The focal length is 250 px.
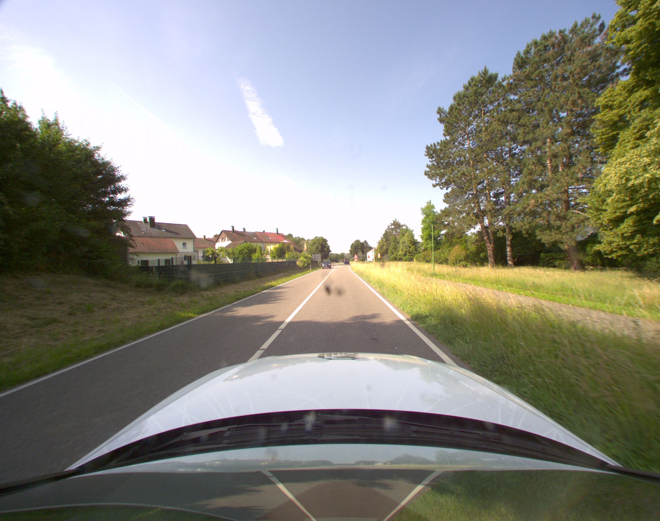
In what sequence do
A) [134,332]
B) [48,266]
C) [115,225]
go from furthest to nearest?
[115,225], [48,266], [134,332]

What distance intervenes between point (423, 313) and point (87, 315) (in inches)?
393

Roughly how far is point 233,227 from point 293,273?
49.4m

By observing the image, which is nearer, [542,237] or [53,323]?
[53,323]

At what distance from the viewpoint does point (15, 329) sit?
19.6 feet

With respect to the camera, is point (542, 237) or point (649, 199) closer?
point (649, 199)

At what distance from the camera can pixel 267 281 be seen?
21024 mm

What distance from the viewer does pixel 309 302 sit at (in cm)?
910

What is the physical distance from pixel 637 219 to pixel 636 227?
1.01 feet

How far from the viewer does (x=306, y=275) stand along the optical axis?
28.7 metres

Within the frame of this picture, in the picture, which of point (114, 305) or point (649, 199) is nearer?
point (114, 305)

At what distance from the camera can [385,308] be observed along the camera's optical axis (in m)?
7.84

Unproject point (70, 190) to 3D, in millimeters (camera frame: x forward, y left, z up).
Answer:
(9363, 10016, 2564)

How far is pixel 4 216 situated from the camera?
648 cm

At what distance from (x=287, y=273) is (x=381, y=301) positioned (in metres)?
22.3

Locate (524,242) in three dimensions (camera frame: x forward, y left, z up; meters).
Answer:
(29.44, -22.61, 1.98)

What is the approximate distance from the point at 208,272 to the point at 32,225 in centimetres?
669

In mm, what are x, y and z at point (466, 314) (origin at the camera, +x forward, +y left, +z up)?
(4666, -2496, -1040)

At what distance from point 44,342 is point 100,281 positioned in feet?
22.3

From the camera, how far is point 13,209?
6875mm

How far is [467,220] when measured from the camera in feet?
79.4

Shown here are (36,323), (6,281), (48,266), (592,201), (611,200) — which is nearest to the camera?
(36,323)

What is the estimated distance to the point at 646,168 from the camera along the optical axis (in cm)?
834
